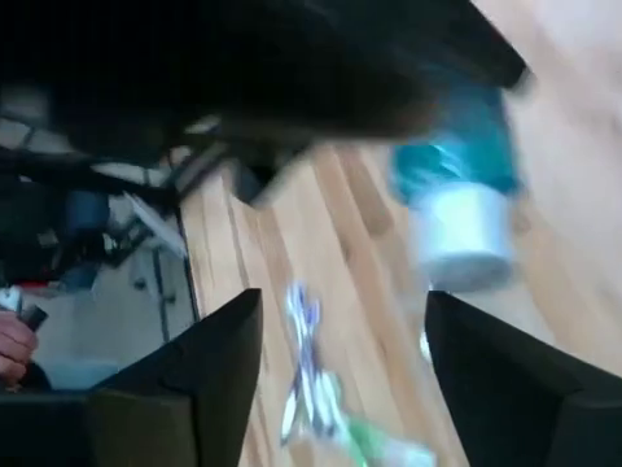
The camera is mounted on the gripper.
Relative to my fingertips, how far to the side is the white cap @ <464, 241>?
2.7 cm to the right
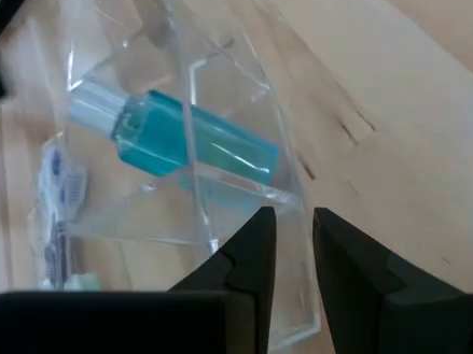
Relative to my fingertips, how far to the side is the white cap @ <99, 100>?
7.9 cm to the left
